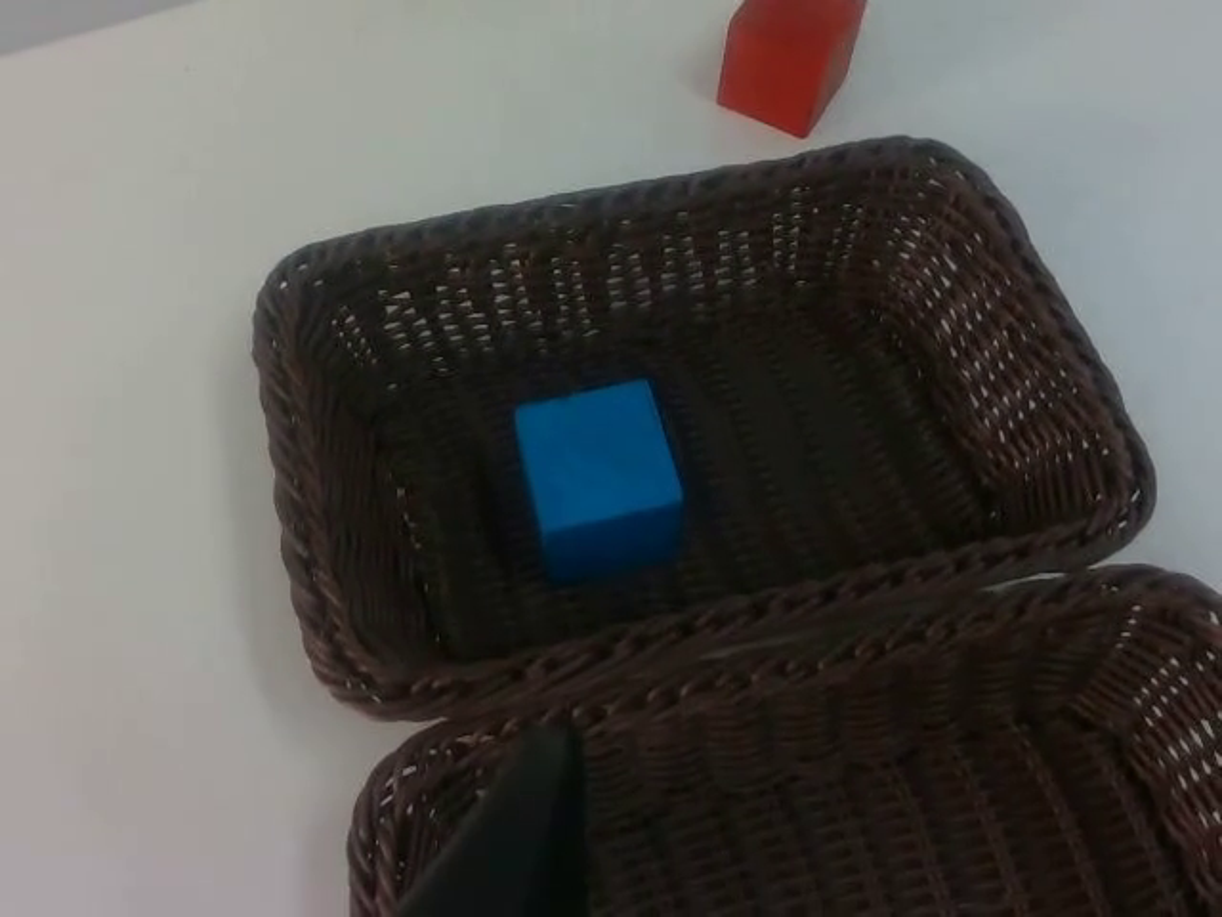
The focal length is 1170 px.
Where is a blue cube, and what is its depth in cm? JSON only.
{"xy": [596, 480], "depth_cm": 39.5}
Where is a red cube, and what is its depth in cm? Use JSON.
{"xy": [787, 58], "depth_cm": 53.6}
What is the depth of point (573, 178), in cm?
55.0
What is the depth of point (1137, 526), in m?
0.399
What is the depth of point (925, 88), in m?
0.590
